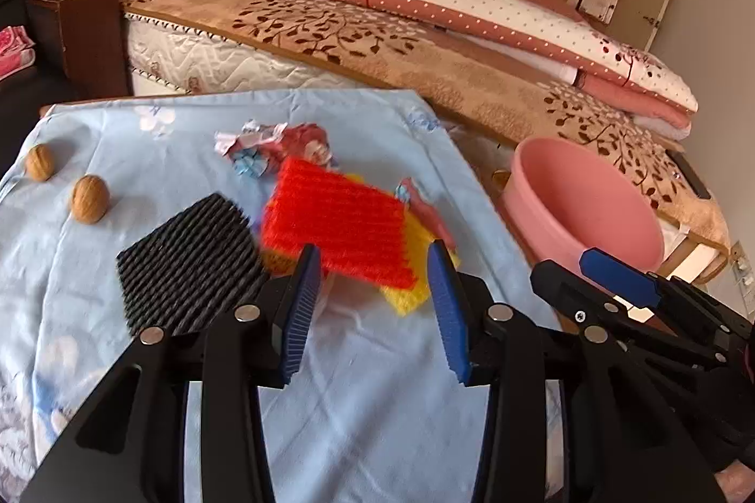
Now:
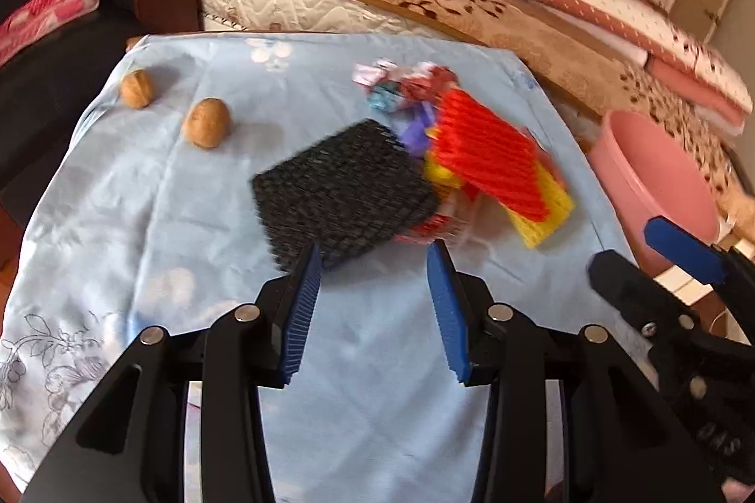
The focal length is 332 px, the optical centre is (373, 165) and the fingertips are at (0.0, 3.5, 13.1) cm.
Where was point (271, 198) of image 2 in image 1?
[130, 275]
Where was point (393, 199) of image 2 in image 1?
[227, 280]
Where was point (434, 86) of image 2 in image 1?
[290, 149]
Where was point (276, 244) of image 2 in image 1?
[131, 320]
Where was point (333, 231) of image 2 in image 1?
[174, 310]
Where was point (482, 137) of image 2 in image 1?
[323, 208]
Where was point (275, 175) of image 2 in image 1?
[135, 253]
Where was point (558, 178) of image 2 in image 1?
[443, 233]
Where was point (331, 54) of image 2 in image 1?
[214, 117]
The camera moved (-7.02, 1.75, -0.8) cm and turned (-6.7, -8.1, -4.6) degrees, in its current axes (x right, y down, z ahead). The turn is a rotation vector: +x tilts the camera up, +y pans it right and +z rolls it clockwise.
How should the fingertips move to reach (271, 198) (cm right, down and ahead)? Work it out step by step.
Same point in image 1: (130, 275)
Lens distortion: too large to triangulate
Depth by eye ≈ 19.1 cm
Right of the camera ≈ -6.1 cm
Down from the camera ≈ 1.9 cm
Offset = (right, down, depth) − fingertips = (-6.1, 1.9, 19.1) − (0.0, 3.5, 13.1) = (-6.1, -1.6, 6.0) cm
Would the fingertips close on that exact spot? no
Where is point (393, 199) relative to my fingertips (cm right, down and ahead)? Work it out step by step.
Same point in image 1: (227, 280)
Lens distortion: too large to triangulate
Depth by eye ≈ 18.2 cm
Right of the camera = (x − centre x) × depth ÷ focal length = (393 − 373) × 18.2 ÷ 332 = 1.1 cm
Down from the camera = (y − centre y) × depth ÷ focal length = (199 − 165) × 18.2 ÷ 332 = 1.9 cm
Offset = (right, down, depth) − fingertips = (1.1, 1.9, 18.2) − (0.0, 3.5, 13.1) = (1.1, -1.6, 5.1) cm
Would the fingertips close on that exact spot? no
